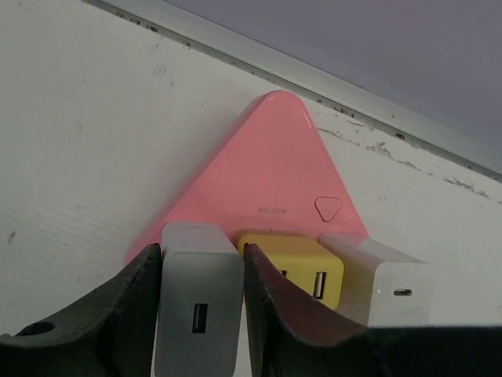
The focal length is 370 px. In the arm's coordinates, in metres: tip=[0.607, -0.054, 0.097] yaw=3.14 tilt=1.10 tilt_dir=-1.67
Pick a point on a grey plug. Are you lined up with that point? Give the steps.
Grey plug: at (198, 315)
Where the gripper would land if it went straight down: (204, 251)
Gap right in the image ≈ -0.003 m
Gap up in the image ≈ -0.024 m
Image right, in the arm's axes = (cos(yaw), sin(yaw)) = (cos(3.14), sin(3.14)) = (-1.000, 0.002)
Image up, in the arm's axes = (-sin(yaw), cos(yaw)) = (-0.002, -1.000)
Move = gap right * image right + gap up * image up = -0.003 * (-1.000, 0.002) + (-0.024) * (-0.002, -1.000) = (0.003, 0.024) m
New position = tip + move = (0.607, -0.054) + (0.003, 0.024) = (0.610, -0.030) m
Length of the move = sqrt(0.003^2 + 0.024^2) = 0.024 m
Lined up (within 0.02 m)? 0.024 >= 0.02, so no
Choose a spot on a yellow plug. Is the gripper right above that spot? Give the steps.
Yellow plug: at (289, 263)
Where the gripper would land if it went straight down: (204, 251)
Gap right in the image ≈ 0.038 m
Gap up in the image ≈ -0.004 m
Image right, in the arm's axes = (cos(yaw), sin(yaw)) = (cos(3.14), sin(3.14)) = (-1.000, 0.002)
Image up, in the arm's axes = (-sin(yaw), cos(yaw)) = (-0.002, -1.000)
Move = gap right * image right + gap up * image up = 0.038 * (-1.000, 0.002) + (-0.004) * (-0.002, -1.000) = (-0.038, 0.004) m
New position = tip + move = (0.607, -0.054) + (-0.038, 0.004) = (0.569, -0.050) m
Length of the move = sqrt((-0.038)^2 + 0.004^2) = 0.038 m
Lined up (within 0.02 m)? 0.038 >= 0.02, so no
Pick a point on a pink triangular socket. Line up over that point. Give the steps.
Pink triangular socket: at (270, 164)
Where the gripper would land if it went straight down: (204, 251)
Gap right in the image ≈ 0.043 m
Gap up in the image ≈ 0.052 m
Image right, in the arm's axes = (cos(yaw), sin(yaw)) = (cos(3.14), sin(3.14)) = (-1.000, 0.002)
Image up, in the arm's axes = (-sin(yaw), cos(yaw)) = (-0.002, -1.000)
Move = gap right * image right + gap up * image up = 0.043 * (-1.000, 0.002) + 0.052 * (-0.002, -1.000) = (-0.043, -0.052) m
New position = tip + move = (0.607, -0.054) + (-0.043, -0.052) = (0.564, -0.106) m
Length of the move = sqrt((-0.043)^2 + (-0.052)^2) = 0.067 m
Lined up before the move (within 0.02 m)? 0.067 >= 0.02, so no
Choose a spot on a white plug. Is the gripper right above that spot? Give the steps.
White plug: at (383, 282)
Where the gripper would land if it went straight down: (204, 251)
Gap right in the image ≈ 0.073 m
Gap up in the image ≈ -0.013 m
Image right, in the arm's axes = (cos(yaw), sin(yaw)) = (cos(3.14), sin(3.14)) = (-1.000, 0.002)
Image up, in the arm's axes = (-sin(yaw), cos(yaw)) = (-0.002, -1.000)
Move = gap right * image right + gap up * image up = 0.073 * (-1.000, 0.002) + (-0.013) * (-0.002, -1.000) = (-0.073, 0.013) m
New position = tip + move = (0.607, -0.054) + (-0.073, 0.013) = (0.534, -0.041) m
Length of the move = sqrt((-0.073)^2 + 0.013^2) = 0.074 m
Lined up (within 0.02 m)? 0.074 >= 0.02, so no
